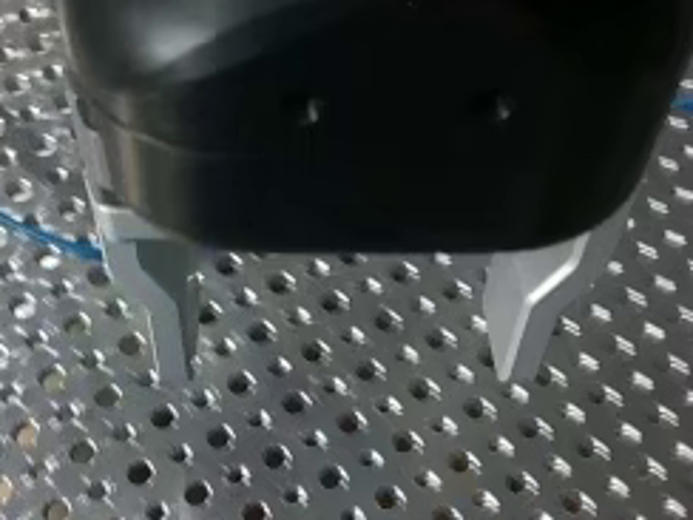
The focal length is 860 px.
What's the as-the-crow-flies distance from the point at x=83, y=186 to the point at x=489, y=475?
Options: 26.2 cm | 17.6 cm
17.6 cm

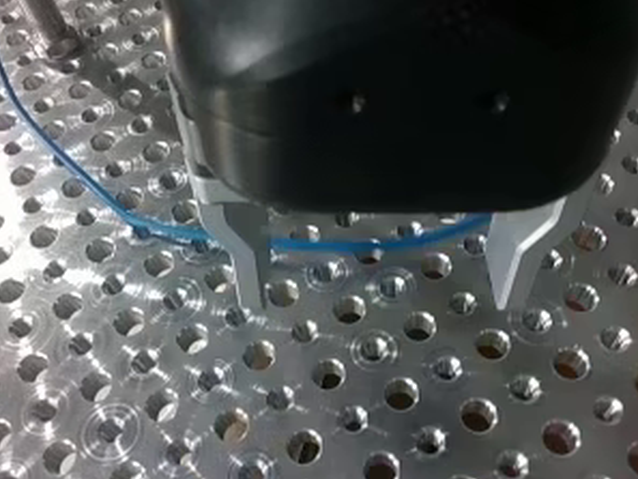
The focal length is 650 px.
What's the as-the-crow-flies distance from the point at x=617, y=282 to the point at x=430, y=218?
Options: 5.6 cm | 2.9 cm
5.6 cm

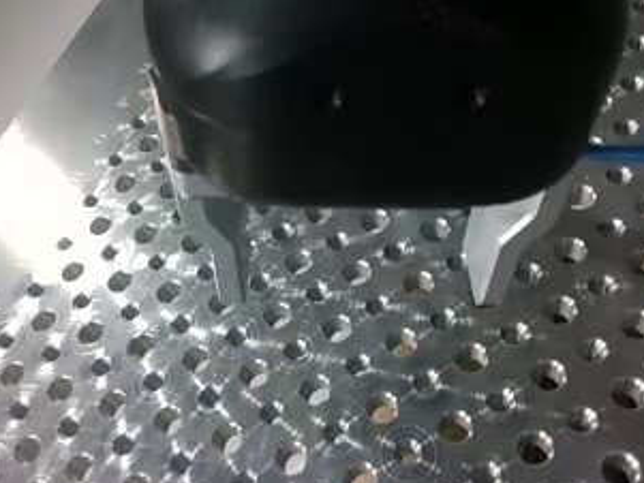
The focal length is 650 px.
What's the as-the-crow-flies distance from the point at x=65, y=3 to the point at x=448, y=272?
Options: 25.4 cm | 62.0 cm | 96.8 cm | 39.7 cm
25.4 cm

